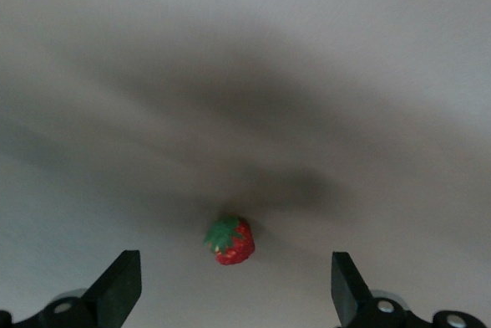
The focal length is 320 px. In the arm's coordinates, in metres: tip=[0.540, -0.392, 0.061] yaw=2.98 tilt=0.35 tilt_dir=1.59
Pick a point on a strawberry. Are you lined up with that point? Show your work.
Strawberry: pixel (230, 240)
Where the gripper would land: (235, 187)
Error right in the picture ≈ -0.005 m
Error up in the picture ≈ -0.026 m
Picture right, in the arm's axes = (cos(yaw), sin(yaw)) = (cos(2.98), sin(2.98)) = (-0.987, 0.161)
Picture up, in the arm's axes = (-sin(yaw), cos(yaw)) = (-0.161, -0.987)
Move = error right · picture right + error up · picture up = -0.005 · (-0.987, 0.161) + (-0.026) · (-0.161, -0.987) = (0.009, 0.025) m
Goal = tip + move = (0.540, -0.392) + (0.009, 0.025) = (0.549, -0.367) m
Length of the move = √(0.009² + 0.025²) = 0.027 m
Lined up (within 0.02 m)? 0.027 ≥ 0.02, so no
